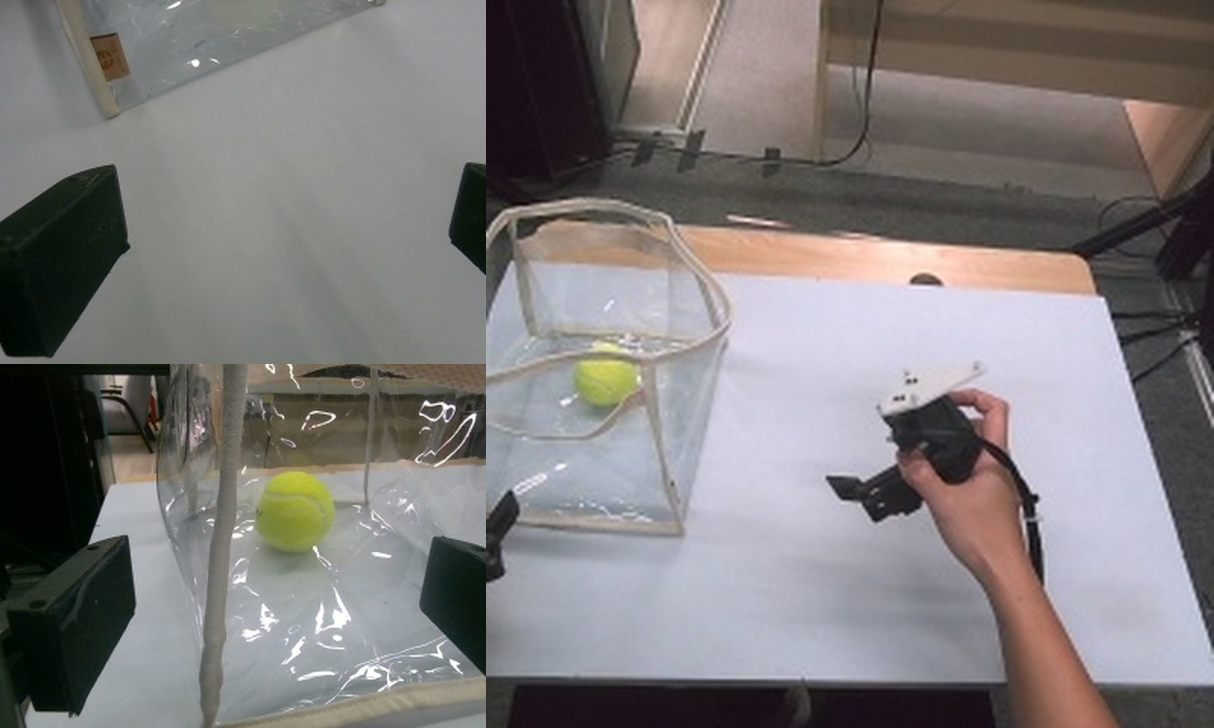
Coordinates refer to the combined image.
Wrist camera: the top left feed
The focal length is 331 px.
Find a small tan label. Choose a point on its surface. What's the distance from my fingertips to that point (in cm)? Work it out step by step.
Where the fingertips would meet: at (289, 201), depth ≈ 11.2 cm
Small tan label: at (110, 58), depth ≈ 21.7 cm
Forward = object depth - fingertip depth = 21.7 - 11.2 = 10.5 cm
Right of the fingertips ≈ -11.0 cm
Down from the fingertips ≈ -8.8 cm
Straight-line distance = √(forward² + right² + down²) = √(10.5² + (-11.0)² + (-8.8)²) = 17.6 cm
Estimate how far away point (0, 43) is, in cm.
29.4
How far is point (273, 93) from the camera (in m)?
0.248
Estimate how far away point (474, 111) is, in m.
0.230
